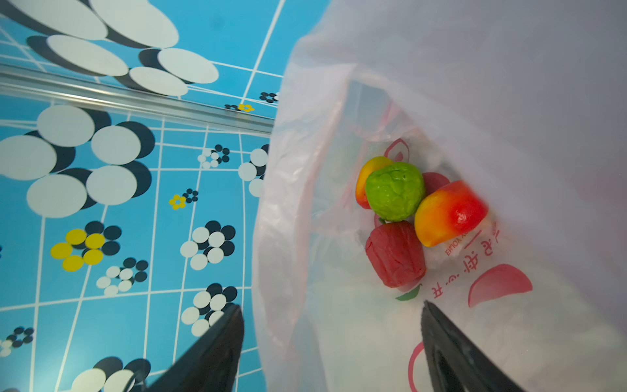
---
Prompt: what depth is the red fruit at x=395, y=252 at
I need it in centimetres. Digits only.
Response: 27.4

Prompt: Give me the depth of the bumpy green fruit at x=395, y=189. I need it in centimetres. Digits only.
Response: 26.3

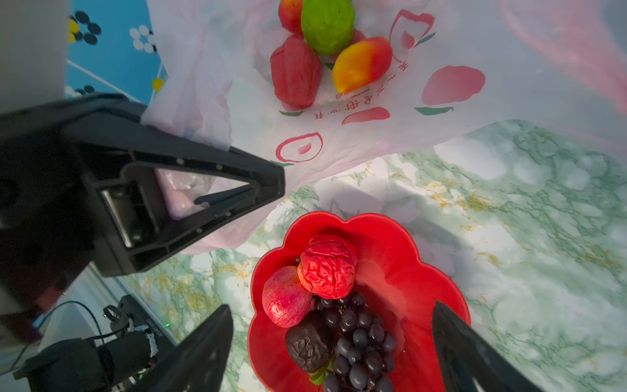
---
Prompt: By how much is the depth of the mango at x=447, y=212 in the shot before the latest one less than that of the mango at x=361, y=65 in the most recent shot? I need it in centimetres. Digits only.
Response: 5.5

